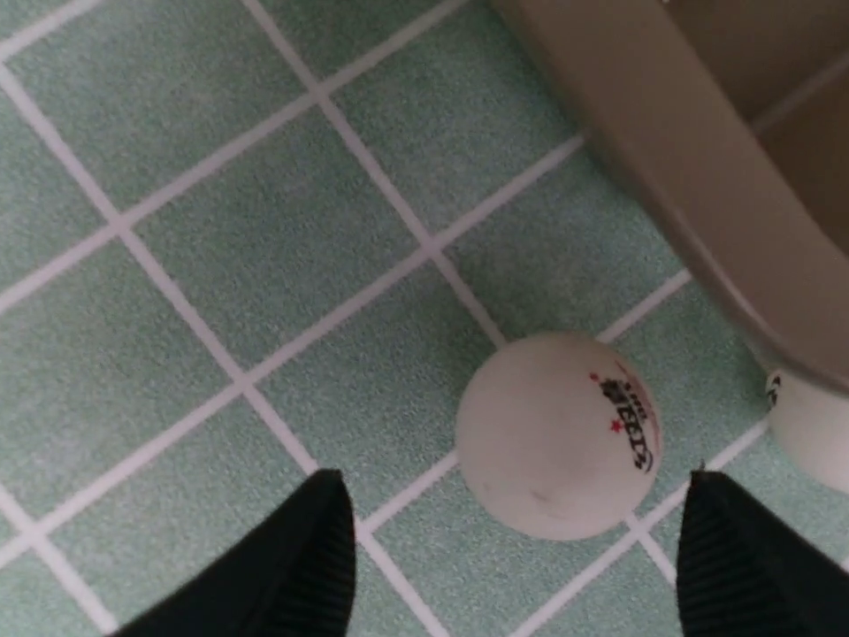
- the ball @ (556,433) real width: 38mm.
